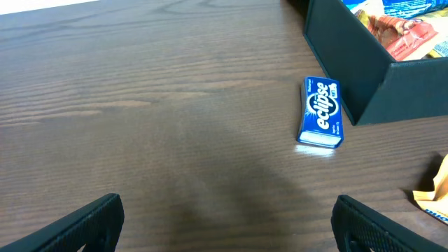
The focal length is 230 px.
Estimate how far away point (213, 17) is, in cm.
40.1
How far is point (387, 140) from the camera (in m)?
0.225
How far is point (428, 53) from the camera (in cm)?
19.3
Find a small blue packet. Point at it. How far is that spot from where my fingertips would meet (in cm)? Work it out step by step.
Where the fingertips would meet: at (223, 206), depth ≈ 9.5 cm
Small blue packet: at (320, 132), depth ≈ 21.0 cm
Forward = object depth − fingertip depth = 21.0 − 9.5 = 11.5 cm
Right of the fingertips ≈ 8.9 cm
Down from the fingertips ≈ -2.8 cm
Distance = √(forward² + right² + down²) = √(11.5² + 8.9² + (-2.8)²) = 14.8 cm
